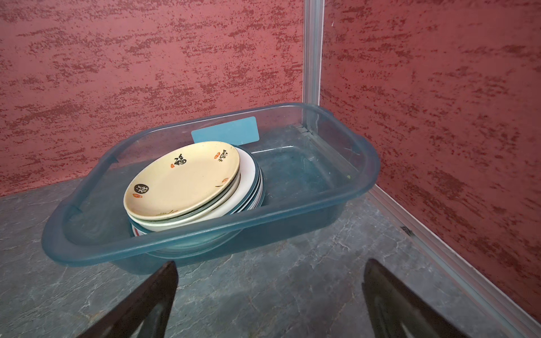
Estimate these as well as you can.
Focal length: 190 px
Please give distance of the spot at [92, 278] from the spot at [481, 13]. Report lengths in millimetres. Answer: 494 mm
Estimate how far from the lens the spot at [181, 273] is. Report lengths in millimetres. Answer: 220 mm
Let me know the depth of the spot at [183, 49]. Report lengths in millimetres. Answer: 378 mm
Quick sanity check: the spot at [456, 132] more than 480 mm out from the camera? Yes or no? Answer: no
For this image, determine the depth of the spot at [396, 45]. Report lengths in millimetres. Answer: 269 mm
